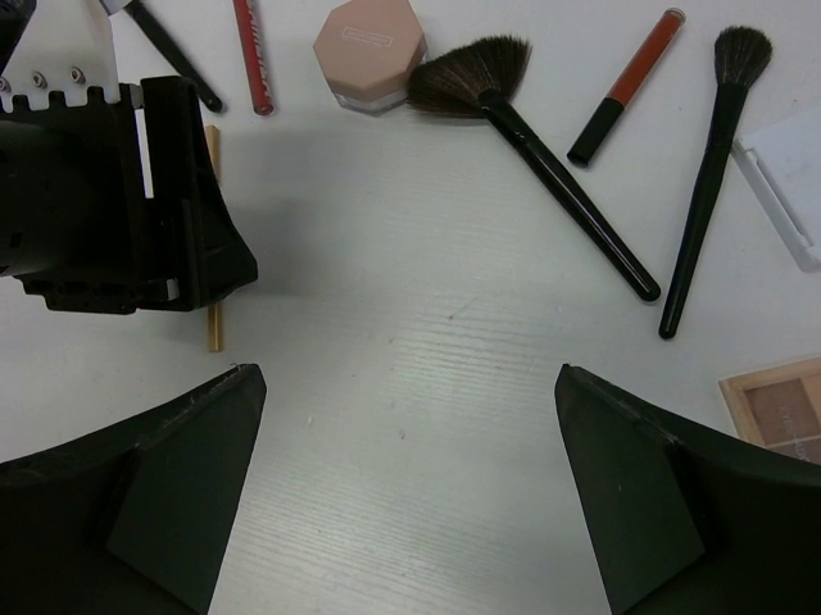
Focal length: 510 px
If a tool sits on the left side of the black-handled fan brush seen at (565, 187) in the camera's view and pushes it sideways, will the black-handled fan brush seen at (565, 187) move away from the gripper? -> Yes.
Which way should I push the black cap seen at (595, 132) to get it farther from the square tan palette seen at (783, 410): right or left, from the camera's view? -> Left.
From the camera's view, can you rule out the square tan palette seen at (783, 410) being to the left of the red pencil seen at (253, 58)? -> Yes.
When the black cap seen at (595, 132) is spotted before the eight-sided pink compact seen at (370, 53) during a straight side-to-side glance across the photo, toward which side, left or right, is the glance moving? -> Left.
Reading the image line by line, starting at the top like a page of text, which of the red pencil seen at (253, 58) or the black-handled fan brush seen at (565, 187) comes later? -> The black-handled fan brush.
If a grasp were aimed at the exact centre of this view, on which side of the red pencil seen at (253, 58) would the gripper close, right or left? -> Right.
